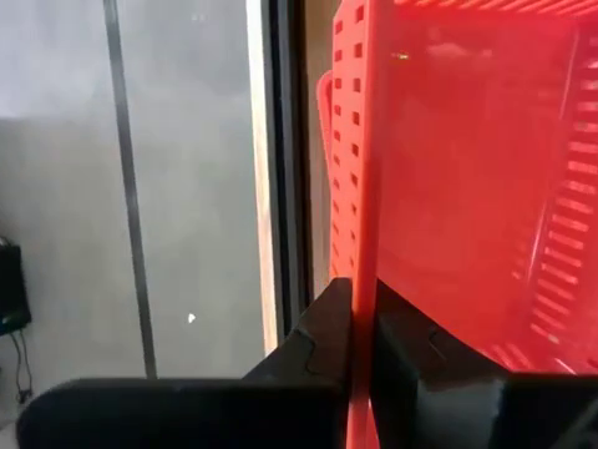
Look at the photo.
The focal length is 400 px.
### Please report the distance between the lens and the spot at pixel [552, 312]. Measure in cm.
20.3 centimetres.

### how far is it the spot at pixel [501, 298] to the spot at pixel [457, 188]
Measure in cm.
6.8 centimetres.

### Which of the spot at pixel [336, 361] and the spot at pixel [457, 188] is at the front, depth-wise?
The spot at pixel [336, 361].

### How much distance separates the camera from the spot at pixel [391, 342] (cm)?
7.0 centimetres.

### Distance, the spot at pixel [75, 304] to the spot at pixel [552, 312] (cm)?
230.0 centimetres.

